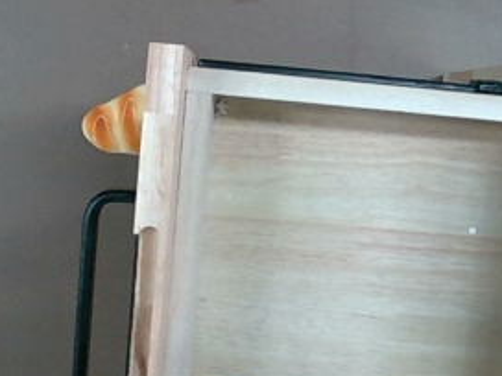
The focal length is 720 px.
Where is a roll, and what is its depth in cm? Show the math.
Location: (113, 122)
Edge pixels: (113, 100), (113, 153)
Size in the image = 153 − 100 = 53 px
True size ≈ 4.6 cm
Depth = focal length × true size ÷ size in the image = 720 × 4.6 ÷ 53 = 62.5 cm
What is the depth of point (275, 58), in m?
0.64
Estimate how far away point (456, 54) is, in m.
0.64
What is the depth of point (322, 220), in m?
0.44
